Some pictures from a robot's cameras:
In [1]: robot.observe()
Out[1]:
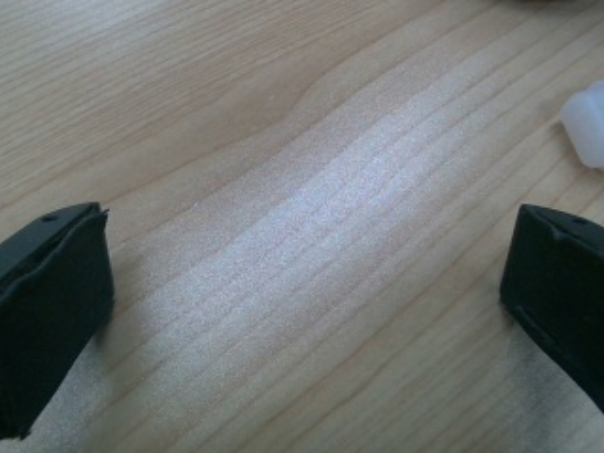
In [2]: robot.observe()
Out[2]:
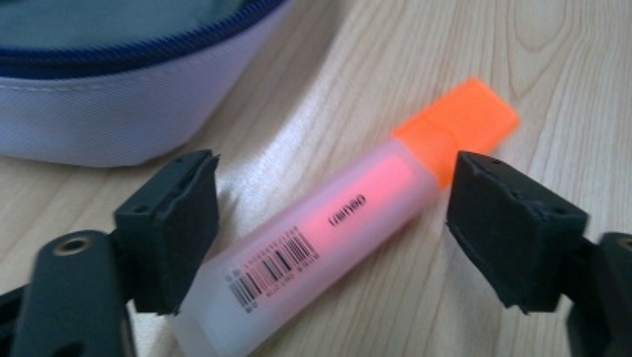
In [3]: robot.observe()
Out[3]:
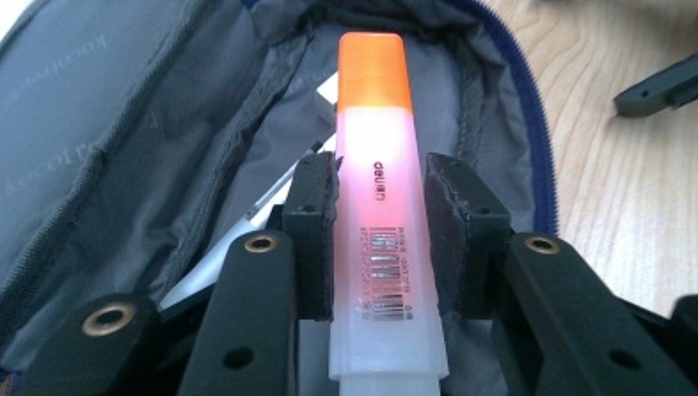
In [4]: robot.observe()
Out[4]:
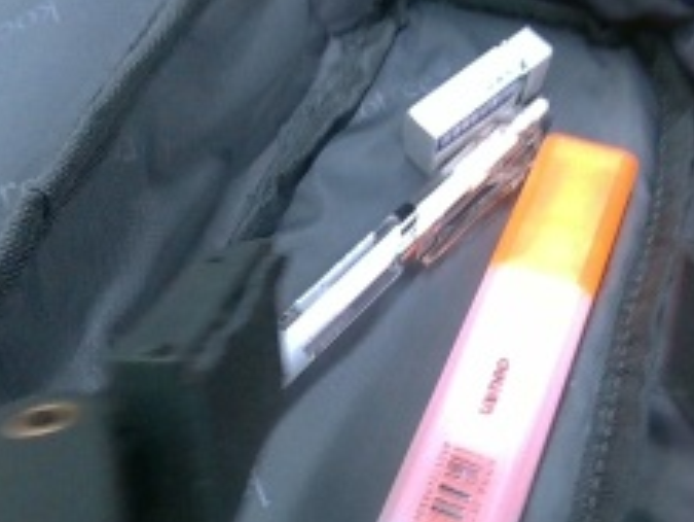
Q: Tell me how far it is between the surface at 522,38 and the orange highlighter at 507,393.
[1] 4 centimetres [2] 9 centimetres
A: 2
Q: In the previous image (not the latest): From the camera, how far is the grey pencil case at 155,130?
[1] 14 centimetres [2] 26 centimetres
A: 1
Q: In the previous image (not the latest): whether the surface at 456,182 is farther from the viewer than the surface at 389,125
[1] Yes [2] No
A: 2
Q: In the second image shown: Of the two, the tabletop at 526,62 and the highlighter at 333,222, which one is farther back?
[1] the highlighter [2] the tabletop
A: 2
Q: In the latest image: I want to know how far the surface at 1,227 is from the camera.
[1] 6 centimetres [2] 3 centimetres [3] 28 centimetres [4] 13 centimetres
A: 4
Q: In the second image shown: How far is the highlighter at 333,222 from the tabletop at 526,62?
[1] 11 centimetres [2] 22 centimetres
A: 1
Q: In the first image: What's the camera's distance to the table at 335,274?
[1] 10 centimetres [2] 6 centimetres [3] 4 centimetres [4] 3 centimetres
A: 1
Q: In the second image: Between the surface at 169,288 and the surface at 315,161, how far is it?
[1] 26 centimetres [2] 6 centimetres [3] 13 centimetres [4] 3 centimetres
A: 2
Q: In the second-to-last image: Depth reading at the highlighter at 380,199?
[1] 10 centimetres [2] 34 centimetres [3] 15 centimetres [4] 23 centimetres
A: 1
